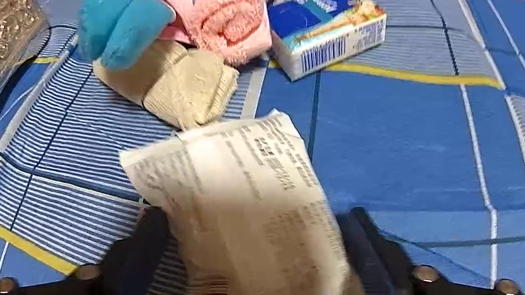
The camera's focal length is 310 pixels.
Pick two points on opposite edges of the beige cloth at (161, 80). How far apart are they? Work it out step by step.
Physical size ≈ 4.3 cm
Opposite edges: (147, 109), (180, 44)
Apparent size = √((180 - 147)² + (109 - 44)²) = 73 px
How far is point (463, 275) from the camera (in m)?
0.105
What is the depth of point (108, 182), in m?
0.156
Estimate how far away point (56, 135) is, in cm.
18.5
